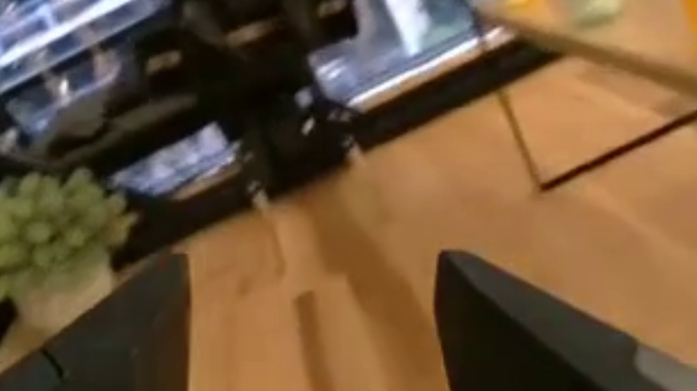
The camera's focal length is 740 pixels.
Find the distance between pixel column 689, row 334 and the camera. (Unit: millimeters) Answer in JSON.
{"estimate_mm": 381}
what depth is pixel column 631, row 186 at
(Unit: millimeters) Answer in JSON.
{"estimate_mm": 515}
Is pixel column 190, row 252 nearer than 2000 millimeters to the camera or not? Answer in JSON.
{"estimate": true}
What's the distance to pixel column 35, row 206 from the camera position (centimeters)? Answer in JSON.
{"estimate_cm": 63.8}
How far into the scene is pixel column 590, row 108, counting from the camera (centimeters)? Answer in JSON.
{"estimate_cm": 64.6}
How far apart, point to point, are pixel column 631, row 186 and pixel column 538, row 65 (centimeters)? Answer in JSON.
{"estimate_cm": 29.8}
